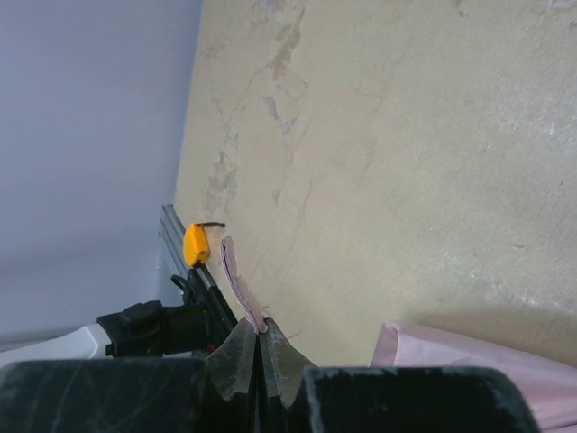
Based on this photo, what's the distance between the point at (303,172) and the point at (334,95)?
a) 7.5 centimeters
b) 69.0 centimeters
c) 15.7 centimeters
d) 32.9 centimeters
a
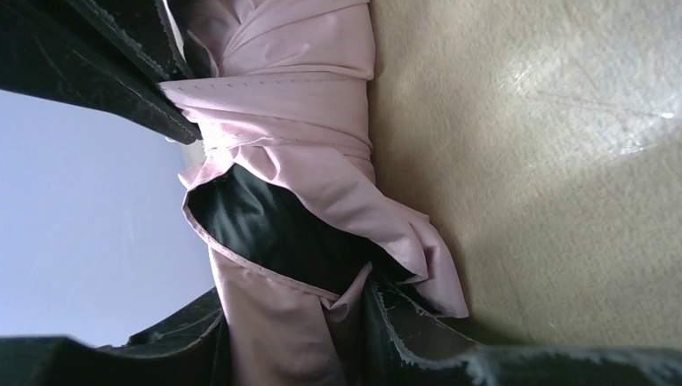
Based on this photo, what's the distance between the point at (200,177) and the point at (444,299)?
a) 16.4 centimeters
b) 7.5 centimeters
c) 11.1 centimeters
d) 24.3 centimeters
b
